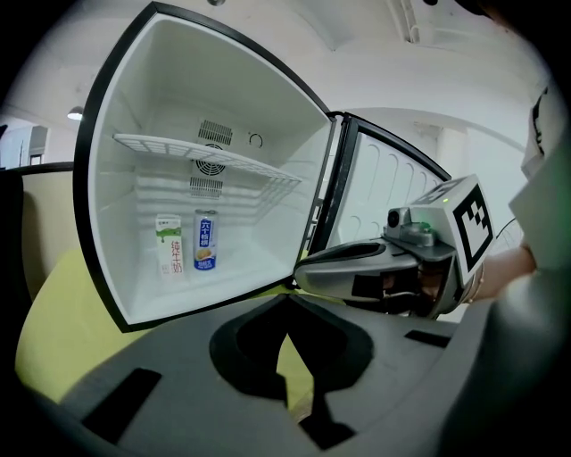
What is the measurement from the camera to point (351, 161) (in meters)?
0.266

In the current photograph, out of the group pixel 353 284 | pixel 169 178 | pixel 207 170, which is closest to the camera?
pixel 353 284

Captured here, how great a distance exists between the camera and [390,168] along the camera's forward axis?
0.887 feet

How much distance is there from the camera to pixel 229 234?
16.59 inches

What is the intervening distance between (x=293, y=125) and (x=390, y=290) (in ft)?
1.296

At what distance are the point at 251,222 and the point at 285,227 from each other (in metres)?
0.152

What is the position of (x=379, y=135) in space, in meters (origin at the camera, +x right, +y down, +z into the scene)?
(0.217, -0.220, 0.243)

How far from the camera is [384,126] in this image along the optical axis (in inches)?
64.27

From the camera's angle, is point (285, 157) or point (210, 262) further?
point (285, 157)

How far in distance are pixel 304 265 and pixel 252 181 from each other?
37.8 cm

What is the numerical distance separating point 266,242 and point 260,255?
4.8 cm

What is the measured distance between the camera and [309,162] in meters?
0.313

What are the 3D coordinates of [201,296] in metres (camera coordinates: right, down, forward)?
(-0.165, 0.132, 0.217)

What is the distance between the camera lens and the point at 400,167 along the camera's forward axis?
0.878 ft

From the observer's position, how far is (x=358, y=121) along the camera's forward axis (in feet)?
0.776

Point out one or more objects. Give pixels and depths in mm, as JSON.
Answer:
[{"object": "blue can", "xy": [205, 239], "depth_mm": 259}, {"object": "milk carton", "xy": [169, 243], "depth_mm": 213}]

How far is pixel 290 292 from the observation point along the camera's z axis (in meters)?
0.372

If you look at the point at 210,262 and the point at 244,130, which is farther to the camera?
the point at 244,130
